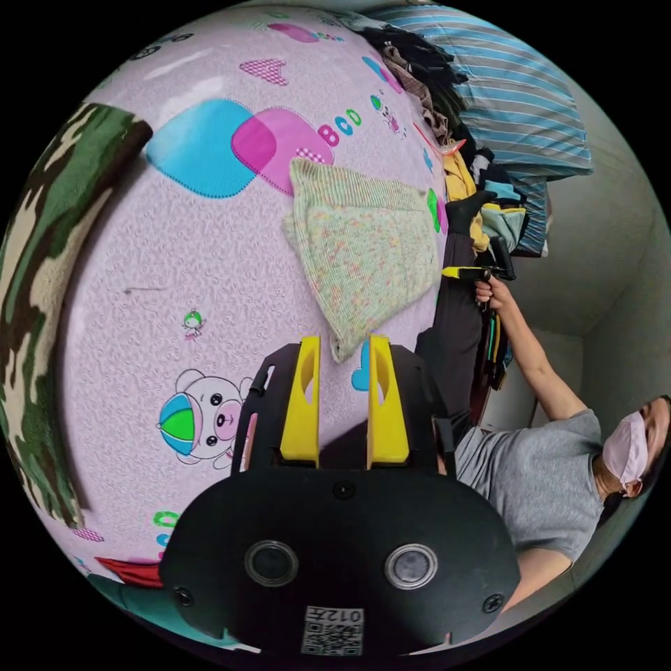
<question>Depth estimate for the point at 235,405, please.</question>
<answer>About 0.193 m.</answer>
<question>Which one is closer to the lens, the point at 199,266 or the point at 297,337, in this image?</question>
<answer>The point at 199,266 is closest.</answer>
<question>Can you tell how far the point at 224,193 is from the camera?</question>
<answer>Somewhere near 0.142 m.</answer>
<question>If you stretched a string from the point at 235,405 straight to the point at 297,337, how long would it be?</question>
<answer>It's about 0.107 m.</answer>
<question>How far is the point at 199,266 located from the point at 226,458?</question>
<answer>Roughly 0.213 m.</answer>
<question>Camera distance of the point at 226,458?</question>
<answer>Close to 0.188 m.</answer>
<question>What's the z-distance of the point at 344,312 from the camera?</question>
<answer>About 0.275 m from the camera.</answer>
<question>Depth of the point at 292,449 from the viewer?</question>
<answer>Roughly 0.064 m from the viewpoint.</answer>
